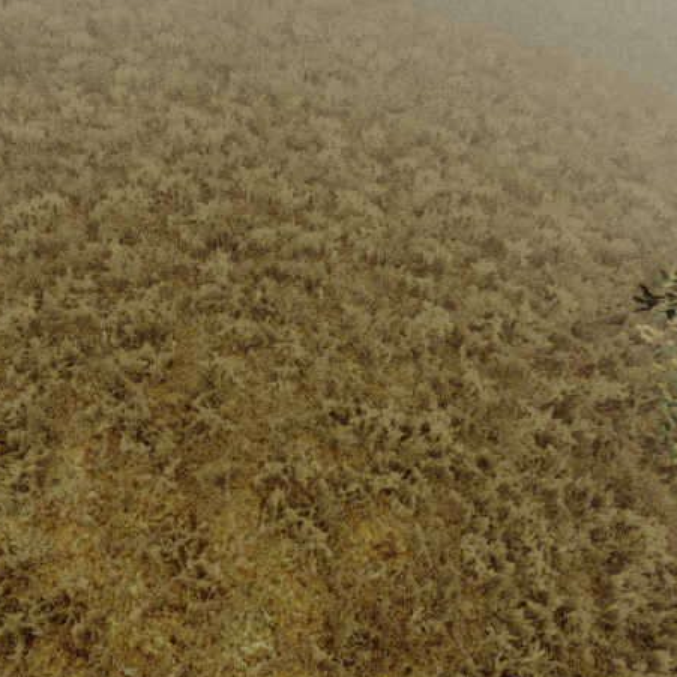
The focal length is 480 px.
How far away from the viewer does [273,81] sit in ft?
33.3

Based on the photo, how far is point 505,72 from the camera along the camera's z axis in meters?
13.1

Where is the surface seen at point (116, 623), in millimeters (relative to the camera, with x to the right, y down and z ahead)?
(-2103, 2673, 4604)

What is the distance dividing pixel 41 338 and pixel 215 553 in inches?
125

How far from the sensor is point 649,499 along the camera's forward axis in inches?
242

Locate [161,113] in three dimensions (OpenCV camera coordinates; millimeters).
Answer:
(-3477, -4428, 9009)

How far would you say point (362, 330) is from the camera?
6.59 meters

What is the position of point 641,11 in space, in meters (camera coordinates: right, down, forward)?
(11.08, -12.03, 17.43)

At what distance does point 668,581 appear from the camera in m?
5.47

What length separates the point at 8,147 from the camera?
7.65 m

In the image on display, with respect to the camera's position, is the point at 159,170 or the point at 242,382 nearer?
the point at 242,382

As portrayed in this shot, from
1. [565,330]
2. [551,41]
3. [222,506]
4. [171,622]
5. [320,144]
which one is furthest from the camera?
[551,41]

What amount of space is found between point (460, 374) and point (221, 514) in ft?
11.2

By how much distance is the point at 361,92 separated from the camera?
34.8 feet

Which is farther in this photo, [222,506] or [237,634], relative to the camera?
[222,506]

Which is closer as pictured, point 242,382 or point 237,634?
point 237,634

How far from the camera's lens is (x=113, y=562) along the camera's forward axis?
4848 millimetres

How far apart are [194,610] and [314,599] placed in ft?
3.94

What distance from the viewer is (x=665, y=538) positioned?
20.0 ft

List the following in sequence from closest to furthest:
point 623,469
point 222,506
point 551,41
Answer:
point 222,506
point 623,469
point 551,41

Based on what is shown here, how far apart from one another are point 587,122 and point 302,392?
11.0 meters

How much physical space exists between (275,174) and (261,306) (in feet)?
11.1

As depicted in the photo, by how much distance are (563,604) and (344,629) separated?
2.47m
